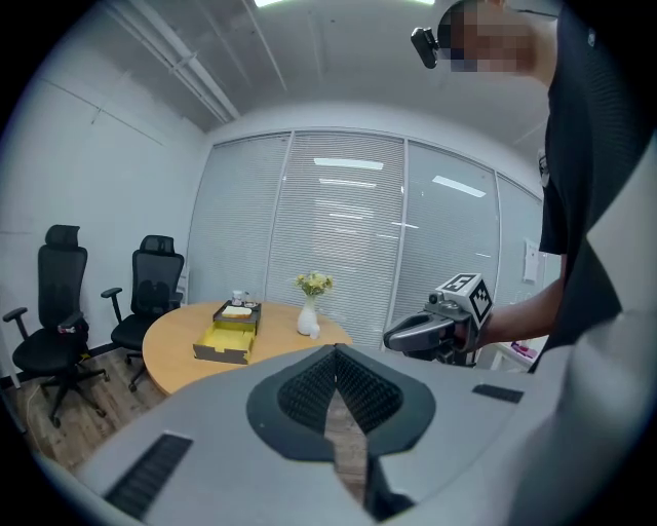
Prompt: The point at column 219, row 199 — depth (meters)? Just the number.
Response: 1.40

Prompt: Is the point at column 239, row 213 less than 0.7 m out from the lens?
Response: nope

Prompt: How much more distant than the point at column 436, row 291 is the point at column 306, row 232 (meters)? Just the number.
Response: 1.02

Prompt: Which is farther away in this picture, the point at column 293, row 158 or the point at column 190, row 308?
Response: point at column 293, row 158

Prompt: How far from the point at column 219, row 199 is the point at column 306, row 232 (meters)? Just the number.
Response: 1.10

Prompt: From this vantage point, how far off is the point at column 382, row 153 (meters)? Just the number.
Response: 1.19

Prompt: distance from the point at column 190, row 308 to the point at column 382, row 153 (meters)? Just the number.
Response: 1.89

